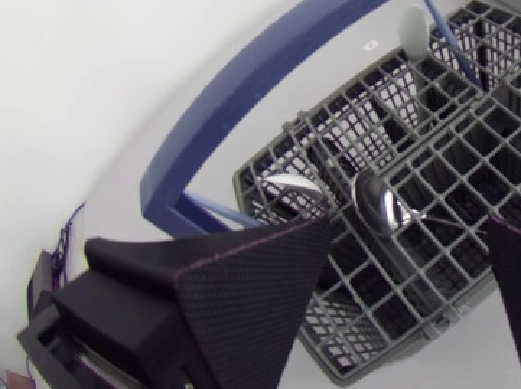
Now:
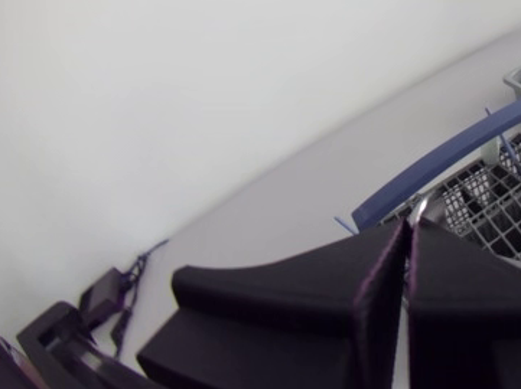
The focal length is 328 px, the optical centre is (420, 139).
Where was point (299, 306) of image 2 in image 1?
on the gripper
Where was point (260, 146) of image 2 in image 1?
[155, 70]
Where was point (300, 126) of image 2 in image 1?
[198, 37]
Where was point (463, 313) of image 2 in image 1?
on the gripper
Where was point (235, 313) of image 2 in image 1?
on the gripper
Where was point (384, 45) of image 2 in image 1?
out of view
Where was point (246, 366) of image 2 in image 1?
on the gripper
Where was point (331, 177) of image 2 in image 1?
hidden
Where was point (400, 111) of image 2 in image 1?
hidden
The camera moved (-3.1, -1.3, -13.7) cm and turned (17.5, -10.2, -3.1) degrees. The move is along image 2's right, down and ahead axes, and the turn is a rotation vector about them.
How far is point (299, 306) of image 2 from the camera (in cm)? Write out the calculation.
In image 1: it moves with the camera, so can't triangulate
Depth by eye: about 3.8 cm
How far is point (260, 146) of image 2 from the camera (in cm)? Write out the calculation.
In image 1: (155, 70)
Lens distortion: too large to triangulate
Depth by eye: about 68.1 cm
